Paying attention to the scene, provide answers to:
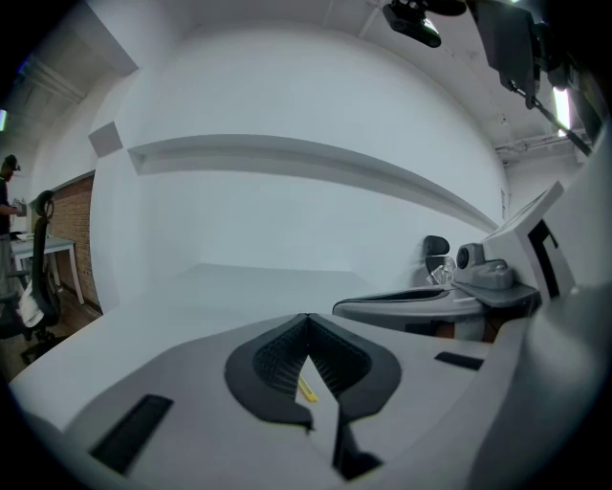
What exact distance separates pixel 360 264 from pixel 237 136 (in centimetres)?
109.7

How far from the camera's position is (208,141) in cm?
64.1

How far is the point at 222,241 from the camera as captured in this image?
0.811 metres

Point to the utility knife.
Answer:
[307, 389]

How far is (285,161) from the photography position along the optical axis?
801 mm

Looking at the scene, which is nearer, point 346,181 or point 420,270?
point 346,181

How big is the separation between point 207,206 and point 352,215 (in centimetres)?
91.2

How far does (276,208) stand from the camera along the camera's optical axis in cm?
83.3

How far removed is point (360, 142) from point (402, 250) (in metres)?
0.824

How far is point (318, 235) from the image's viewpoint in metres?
0.892

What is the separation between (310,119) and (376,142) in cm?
40.9

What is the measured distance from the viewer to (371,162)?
2.652ft

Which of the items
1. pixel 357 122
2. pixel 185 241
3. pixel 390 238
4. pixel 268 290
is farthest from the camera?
pixel 390 238

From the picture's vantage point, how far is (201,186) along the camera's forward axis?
0.745 meters

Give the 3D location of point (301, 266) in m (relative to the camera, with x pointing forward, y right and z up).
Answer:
(0.899, -0.027, -0.139)

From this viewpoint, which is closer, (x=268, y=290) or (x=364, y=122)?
(x=268, y=290)

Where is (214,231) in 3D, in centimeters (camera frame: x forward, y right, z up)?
(79.5, -55.8, 8.1)

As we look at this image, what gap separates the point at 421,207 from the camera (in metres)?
0.982
